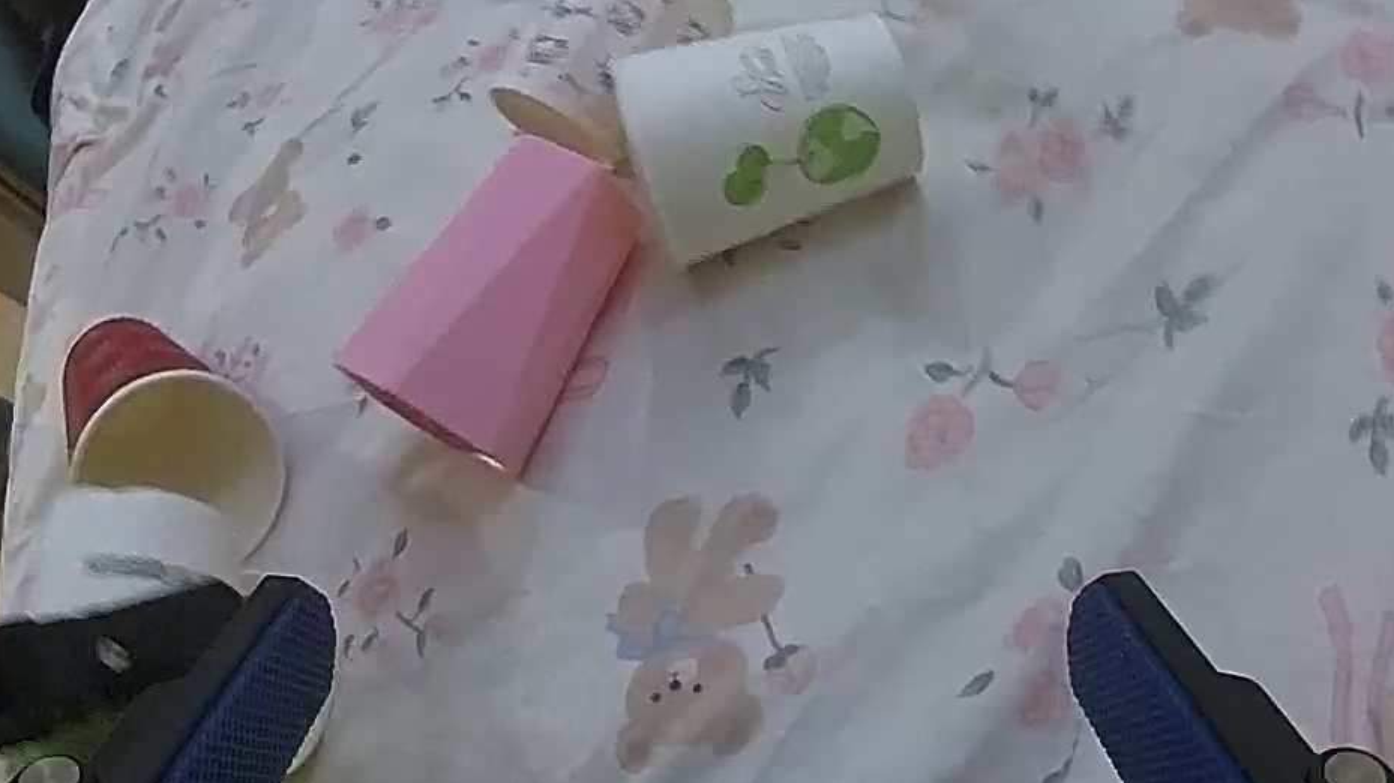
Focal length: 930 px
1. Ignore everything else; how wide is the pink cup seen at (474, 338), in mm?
The true width of the pink cup seen at (474, 338) is 57 mm.
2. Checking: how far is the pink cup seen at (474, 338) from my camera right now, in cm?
Relative to the camera, the pink cup seen at (474, 338) sits at a depth of 26.1 cm.
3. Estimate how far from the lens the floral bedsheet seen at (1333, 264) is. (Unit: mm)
In this image, the depth of the floral bedsheet seen at (1333, 264) is roughly 202 mm.
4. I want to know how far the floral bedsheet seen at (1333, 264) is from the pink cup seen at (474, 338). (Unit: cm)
The direct distance between the floral bedsheet seen at (1333, 264) and the pink cup seen at (474, 338) works out to 24.0 cm.
